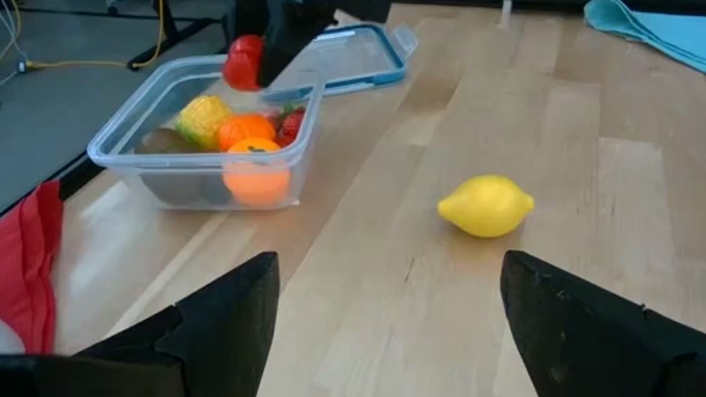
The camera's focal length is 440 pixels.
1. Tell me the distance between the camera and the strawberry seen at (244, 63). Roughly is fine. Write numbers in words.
thirty-five centimetres
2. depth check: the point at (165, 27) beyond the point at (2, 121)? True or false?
true
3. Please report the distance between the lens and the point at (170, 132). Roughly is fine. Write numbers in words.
thirty-seven centimetres
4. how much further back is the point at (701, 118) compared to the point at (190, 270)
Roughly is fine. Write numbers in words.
nine centimetres
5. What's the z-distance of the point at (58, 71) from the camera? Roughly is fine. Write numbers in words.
two hundred seventy-four centimetres
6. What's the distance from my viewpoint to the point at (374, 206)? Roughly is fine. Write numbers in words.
thirty-five centimetres
